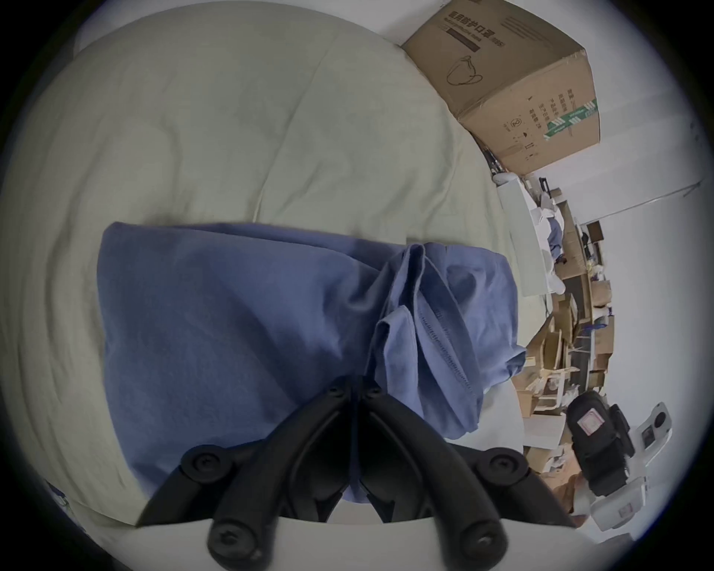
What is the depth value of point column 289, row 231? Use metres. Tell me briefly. 0.131m from the camera.
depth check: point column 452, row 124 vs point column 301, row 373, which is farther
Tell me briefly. Point column 452, row 124, by depth.
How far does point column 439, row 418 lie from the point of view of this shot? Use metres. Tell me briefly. Roughly 0.127m from the viewpoint.
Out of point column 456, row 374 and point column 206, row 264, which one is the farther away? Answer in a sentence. The farther one is point column 456, row 374.
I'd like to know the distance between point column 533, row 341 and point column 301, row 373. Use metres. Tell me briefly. About 1.197m, straight-line.
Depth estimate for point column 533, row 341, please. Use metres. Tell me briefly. Maybe 0.820m.
